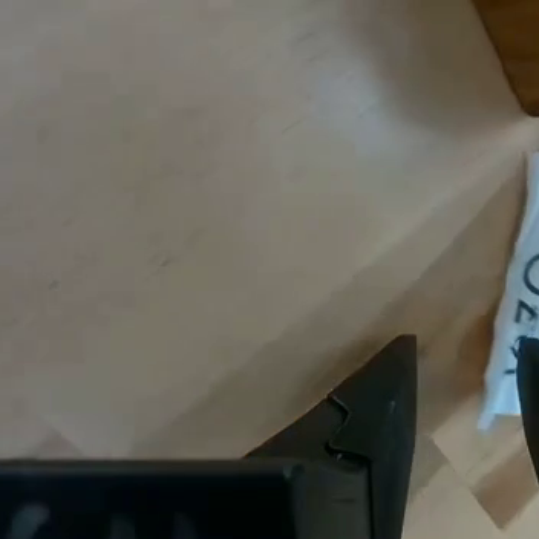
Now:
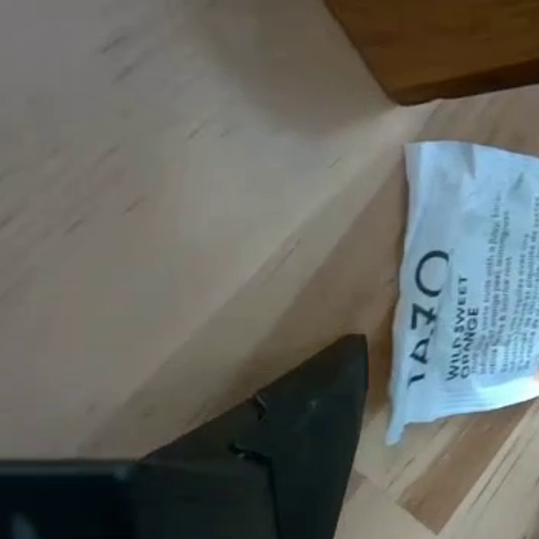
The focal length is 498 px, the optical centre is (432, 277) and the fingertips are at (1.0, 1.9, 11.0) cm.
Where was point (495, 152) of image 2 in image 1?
out of view
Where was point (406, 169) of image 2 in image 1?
[527, 174]
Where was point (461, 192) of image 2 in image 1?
out of view
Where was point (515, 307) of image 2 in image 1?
out of view
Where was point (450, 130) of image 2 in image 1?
out of view
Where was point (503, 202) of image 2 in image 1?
out of view
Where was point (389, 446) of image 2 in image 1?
[478, 431]
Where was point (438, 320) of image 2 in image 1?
[538, 319]
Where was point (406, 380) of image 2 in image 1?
[501, 371]
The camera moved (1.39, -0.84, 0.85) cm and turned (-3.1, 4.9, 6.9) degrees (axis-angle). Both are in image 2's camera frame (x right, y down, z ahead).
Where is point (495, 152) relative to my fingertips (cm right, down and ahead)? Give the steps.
Same point in image 1: out of view, so can't triangulate
Depth by eye ~ 11.2 cm
Right of the camera = (x - centre x) * depth / focal length = (495 - 432) * 11.2 / 498 = 1.4 cm
Down from the camera = (y - centre y) * depth / focal length = (152 - 277) * 11.2 / 498 = -2.8 cm
Offset = (right, down, depth) - fingertips = (1.4, -2.8, 11.2) - (1.0, 1.9, 11.0) = (0.4, -4.7, 0.2) cm
Would the fingertips close on that exact spot? no
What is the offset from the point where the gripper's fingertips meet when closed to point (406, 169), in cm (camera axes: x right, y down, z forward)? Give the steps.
Same point in image 1: (527, 174)
Lens distortion: small
Without the rotation = (527, 174) rotated by (3.1, -4.9, -6.9) degrees = (470, 139)
Parallax in x = 470 - 406 = 64 px
Pixels from centre = 470 - 432 = 38 px
Depth = (focal length * move right - pixels from centre * move ahead) / parallax = (498 * 1.39 - 38 * 0.85) / 64 = (692.22 - 32.3) / 64 = 659.92 / 64 = 10.3 cm
Right of the camera = (x - centre x) * depth / focal length = (406 - 432) * 10.3 / 498 = -0.5 cm
Down from the camera = (y - centre y) * depth / focal length = (169 - 277) * 10.3 / 498 = -2.2 cm
Offset = (right, down, depth) - fingertips = (-0.5, -2.2, 10.3) - (1.0, 1.9, 11.0) = (-1.5, -4.1, -0.7) cm
Would the fingertips close on that exact spot? no
